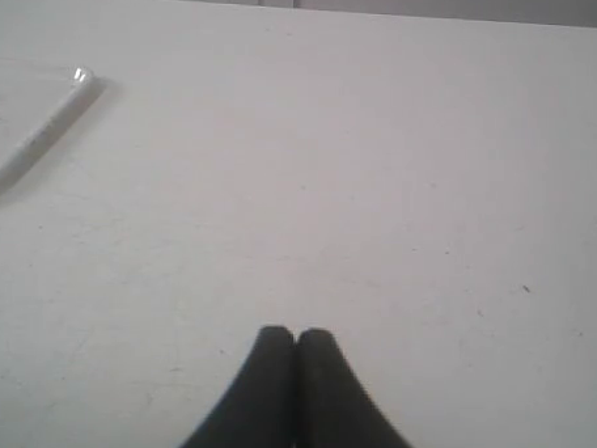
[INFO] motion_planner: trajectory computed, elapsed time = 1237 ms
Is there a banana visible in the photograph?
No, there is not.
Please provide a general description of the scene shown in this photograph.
The photograph shows a mostly bare, pale surface with a few small dark marks scattered across it. A white object with a raised, rounded edge is partly visible at the left, and a dark gripper extends into view from the bottom.
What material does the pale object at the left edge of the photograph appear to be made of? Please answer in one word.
Plastic
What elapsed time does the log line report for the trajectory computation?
1237 ms
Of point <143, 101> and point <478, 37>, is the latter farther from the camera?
yes
